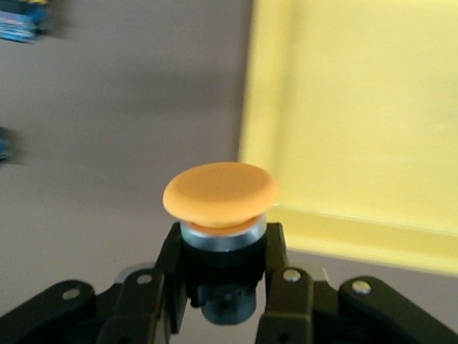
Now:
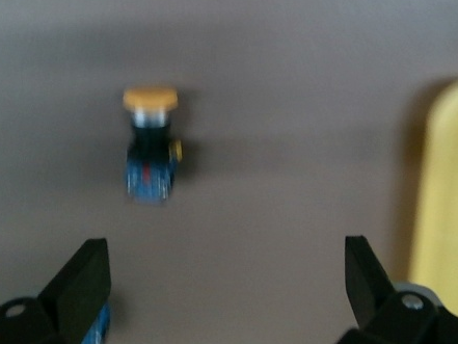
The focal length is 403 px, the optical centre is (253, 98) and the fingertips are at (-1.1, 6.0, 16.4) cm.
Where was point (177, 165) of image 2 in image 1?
[44, 16]
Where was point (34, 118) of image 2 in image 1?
out of view
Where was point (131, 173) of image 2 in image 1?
out of view
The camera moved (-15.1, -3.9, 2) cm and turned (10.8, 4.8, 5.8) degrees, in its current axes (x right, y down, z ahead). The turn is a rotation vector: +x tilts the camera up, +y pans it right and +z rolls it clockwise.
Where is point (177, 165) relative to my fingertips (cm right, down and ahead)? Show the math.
Match in image 1: (44, 16)
Lens distortion: small
Without the rotation = (44, 16) rotated by (-10.8, -4.8, -5.8) degrees = (-1, 115)
Shift in x = -1 − 177 = -178 px
Pixels from centre = -1 − 253 = -254 px
Depth = (focal length × move right − pixels from centre × move ahead) / shift = (403 × (-15.1) − (-254) × 2) / (-178) = (-6085.3 − (-508)) / (-178) = -5577.3 / (-178) = 31.3 cm
Right of the camera = (x − centre x) × depth / focal length = (177 − 253) × 31.3 / 403 = -5.9 cm
Down from the camera = (y − centre y) × depth / focal length = (165 − 98) × 31.3 / 403 = 5.2 cm
Offset = (right, down, depth) − fingertips = (-5.9, 5.2, 31.3) − (-1.1, 6.0, 16.4) = (-4.8, -0.8, 14.9) cm
Between the fingers? no
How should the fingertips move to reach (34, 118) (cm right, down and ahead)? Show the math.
Match in image 1: out of view, so can't triangulate
Depth by eye ≈ 31.2 cm
Right of the camera ≈ -17.1 cm
Down from the camera ≈ 1.6 cm
Offset = (right, down, depth) − fingertips = (-17.1, 1.6, 31.2) − (-1.1, 6.0, 16.4) = (-16.0, -4.4, 14.8) cm
Between the fingers? no
